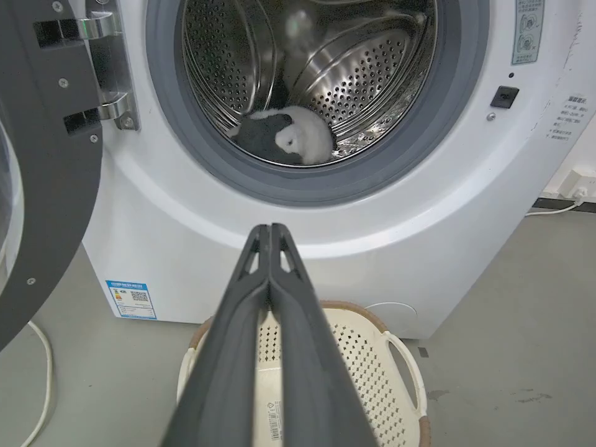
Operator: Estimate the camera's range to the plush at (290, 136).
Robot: approximately 55.1 cm
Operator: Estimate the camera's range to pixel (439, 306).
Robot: approximately 54.5 cm
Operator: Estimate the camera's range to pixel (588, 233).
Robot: approximately 101.8 cm
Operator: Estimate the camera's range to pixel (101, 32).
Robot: approximately 28.3 cm
